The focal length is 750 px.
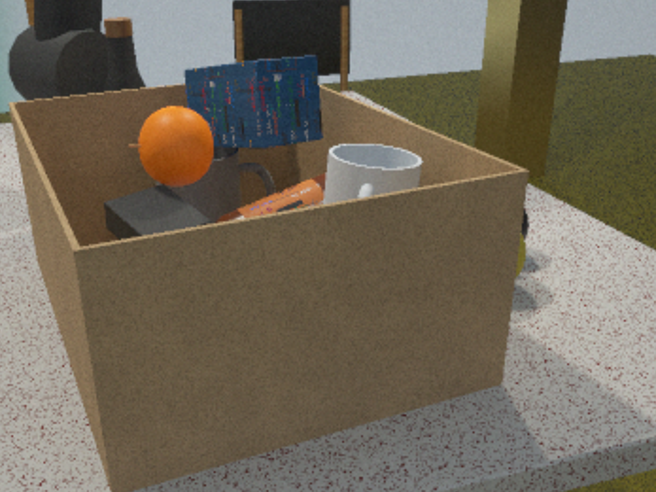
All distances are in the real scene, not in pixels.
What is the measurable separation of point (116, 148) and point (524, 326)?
1.461 feet

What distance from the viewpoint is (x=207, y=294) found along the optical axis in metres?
0.437

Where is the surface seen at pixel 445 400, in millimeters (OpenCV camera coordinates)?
(87, 115, 559)

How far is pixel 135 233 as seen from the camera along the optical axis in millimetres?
589

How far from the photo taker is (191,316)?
43.7 cm

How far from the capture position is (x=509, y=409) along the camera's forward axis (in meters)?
0.551

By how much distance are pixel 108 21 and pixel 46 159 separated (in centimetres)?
16.7

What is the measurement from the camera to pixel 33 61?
2.782 feet

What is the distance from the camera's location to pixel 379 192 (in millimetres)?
561

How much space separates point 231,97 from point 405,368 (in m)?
0.307

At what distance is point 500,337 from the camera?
560mm

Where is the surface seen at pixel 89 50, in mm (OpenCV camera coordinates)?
(-271, -223, 845)

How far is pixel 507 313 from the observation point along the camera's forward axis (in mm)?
554

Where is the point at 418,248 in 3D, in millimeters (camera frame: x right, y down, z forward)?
(59, 2, 495)

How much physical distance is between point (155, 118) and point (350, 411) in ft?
0.976

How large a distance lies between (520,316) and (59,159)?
1.571ft

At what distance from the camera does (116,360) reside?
0.425 m
